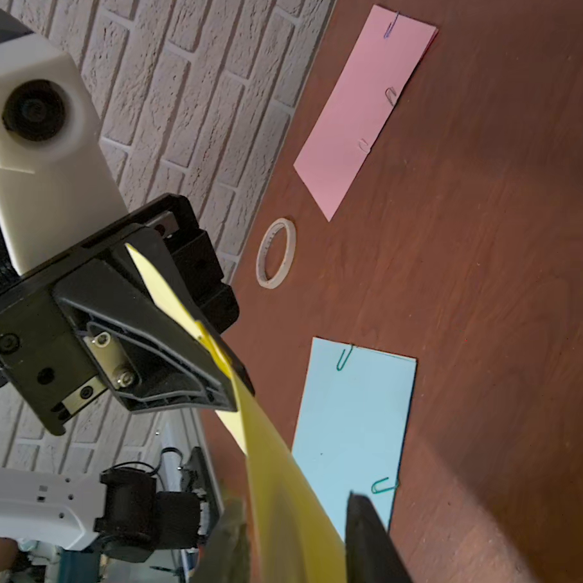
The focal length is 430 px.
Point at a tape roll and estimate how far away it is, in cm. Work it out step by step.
Position in the image: (282, 223)
Opposite edges: (264, 287), (287, 218)
Span in pixels = √((287 − 264)² + (287 − 218)²) = 73 px
Real span ≈ 9.4 cm
Depth = focal length × real span ÷ span in pixels = 430 × 9.4 ÷ 73 = 55.4 cm
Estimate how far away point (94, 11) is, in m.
0.593
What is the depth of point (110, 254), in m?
0.193
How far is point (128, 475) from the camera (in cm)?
53.0
